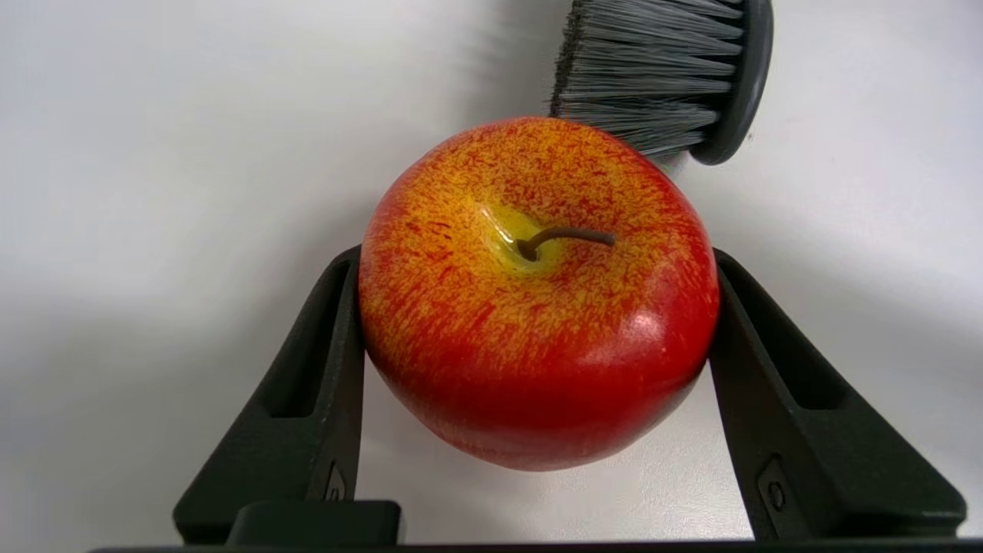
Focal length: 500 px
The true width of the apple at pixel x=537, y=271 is 69 mm.
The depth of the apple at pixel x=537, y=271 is 92 mm.
